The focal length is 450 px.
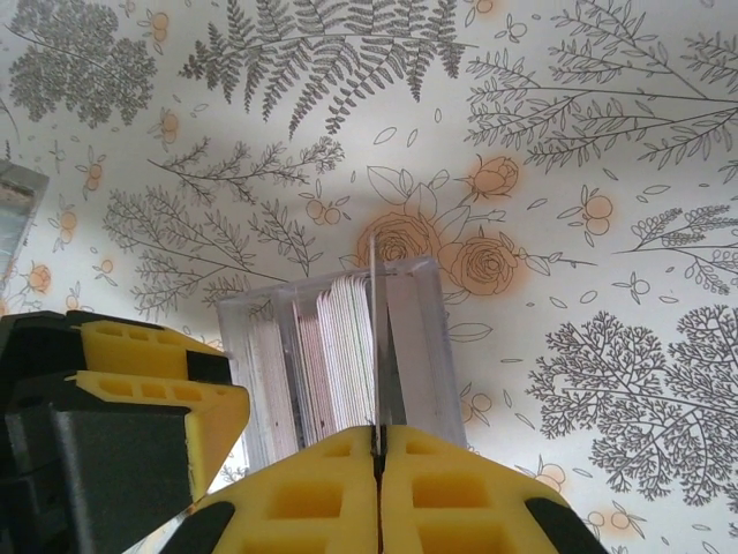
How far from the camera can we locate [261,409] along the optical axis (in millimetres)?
184

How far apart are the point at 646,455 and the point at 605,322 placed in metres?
0.056

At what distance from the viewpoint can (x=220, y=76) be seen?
244 mm

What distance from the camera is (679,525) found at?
0.587 feet

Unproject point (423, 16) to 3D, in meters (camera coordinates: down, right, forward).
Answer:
(-0.122, 0.024, 0.209)

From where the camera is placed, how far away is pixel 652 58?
0.181 metres

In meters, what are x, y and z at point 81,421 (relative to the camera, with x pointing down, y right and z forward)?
(0.042, -0.083, 0.128)

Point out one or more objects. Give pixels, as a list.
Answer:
- stand (432, 346)

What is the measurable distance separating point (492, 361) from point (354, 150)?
119 mm

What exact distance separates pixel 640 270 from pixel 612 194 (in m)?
0.033

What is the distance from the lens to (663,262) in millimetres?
180

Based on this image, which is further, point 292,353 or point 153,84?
point 153,84

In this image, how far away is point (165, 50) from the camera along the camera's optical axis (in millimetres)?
256

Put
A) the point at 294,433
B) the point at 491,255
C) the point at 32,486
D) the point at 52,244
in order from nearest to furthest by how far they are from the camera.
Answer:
1. the point at 32,486
2. the point at 294,433
3. the point at 491,255
4. the point at 52,244

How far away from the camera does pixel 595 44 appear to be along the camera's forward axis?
0.187 meters

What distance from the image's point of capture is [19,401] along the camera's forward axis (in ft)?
0.418

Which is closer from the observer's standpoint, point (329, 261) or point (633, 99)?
point (633, 99)

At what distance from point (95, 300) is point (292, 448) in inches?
7.18
